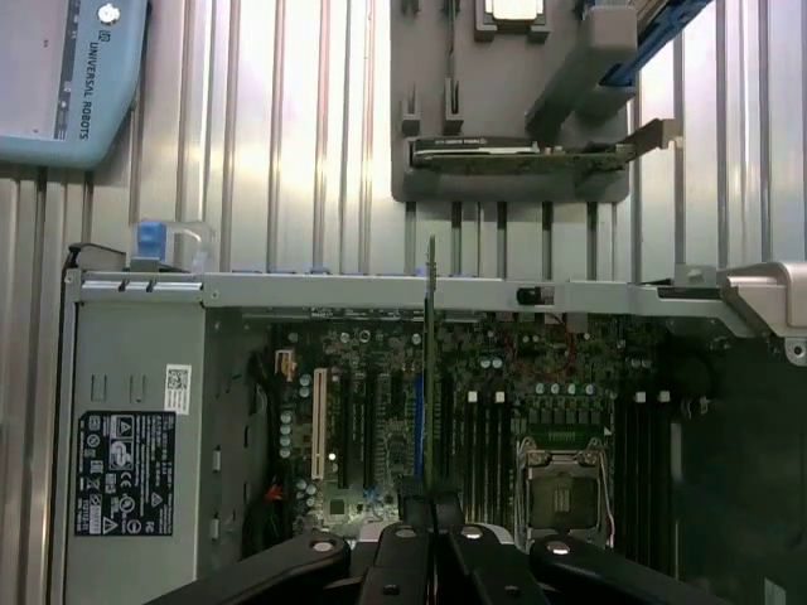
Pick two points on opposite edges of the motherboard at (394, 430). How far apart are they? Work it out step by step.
Physical size ≈ 27.7 cm
Opposite edges: (275, 430), (615, 430)
Size in the image = 615 - 275 = 340 px
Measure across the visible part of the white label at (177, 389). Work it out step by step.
Physical size ≈ 2.5 cm
Opposite edges: (176, 412), (179, 364)
Size in the image = √((179 - 176)² + (412 - 364)²) = 48 px
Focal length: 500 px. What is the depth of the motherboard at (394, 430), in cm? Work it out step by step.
Depth = focal length · physical size / size in the image = 500 · 27.7 / 340 = 40.7 cm
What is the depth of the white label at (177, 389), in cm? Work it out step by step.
Depth = focal length · physical size / size in the image = 500 · 2.5 / 48 = 26.0 cm
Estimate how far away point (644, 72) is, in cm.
44.4
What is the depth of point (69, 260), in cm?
25.7
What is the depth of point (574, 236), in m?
0.434
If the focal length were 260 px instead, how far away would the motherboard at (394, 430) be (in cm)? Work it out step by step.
Depth = focal length · physical size / size in the image = 260 · 27.7 / 340 = 21.2 cm
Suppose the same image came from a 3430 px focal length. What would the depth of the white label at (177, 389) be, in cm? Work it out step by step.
Depth = focal length · physical size / size in the image = 3430 · 2.5 / 48 = 178.6 cm
